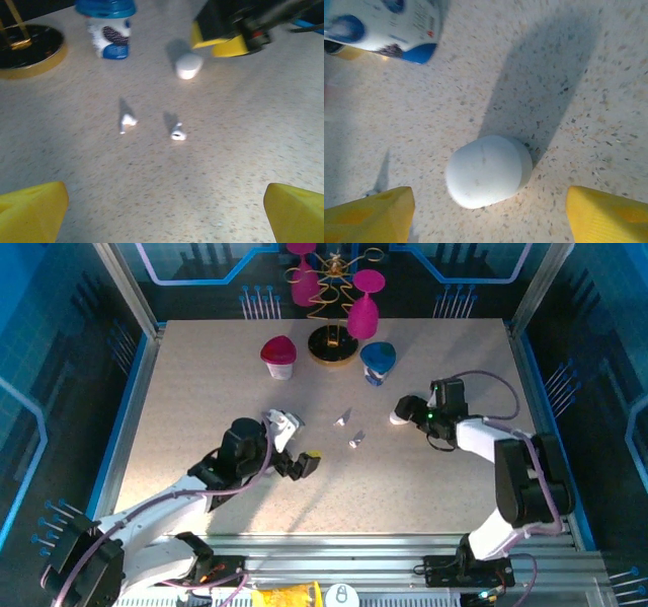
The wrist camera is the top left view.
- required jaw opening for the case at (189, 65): 4.5cm
